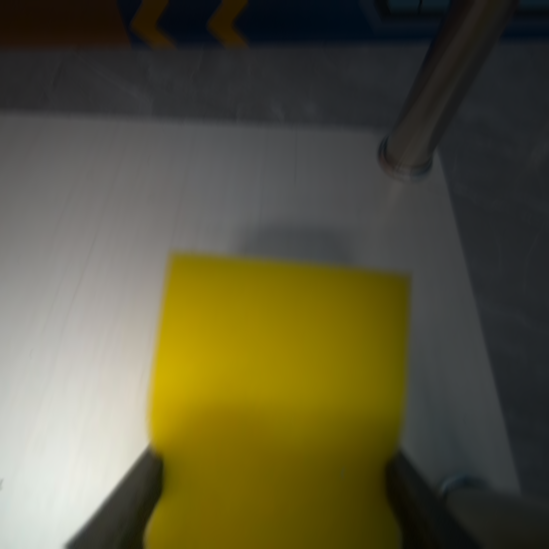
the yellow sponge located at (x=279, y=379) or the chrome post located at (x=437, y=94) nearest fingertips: the yellow sponge
